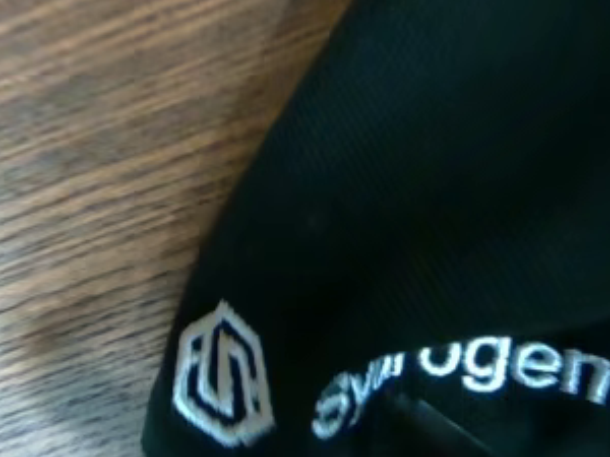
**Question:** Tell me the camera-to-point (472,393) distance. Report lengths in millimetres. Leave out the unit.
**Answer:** 105

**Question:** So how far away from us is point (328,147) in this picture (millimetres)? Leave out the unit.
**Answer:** 92

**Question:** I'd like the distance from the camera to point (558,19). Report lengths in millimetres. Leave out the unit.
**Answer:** 98

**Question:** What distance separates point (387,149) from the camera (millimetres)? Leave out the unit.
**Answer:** 93

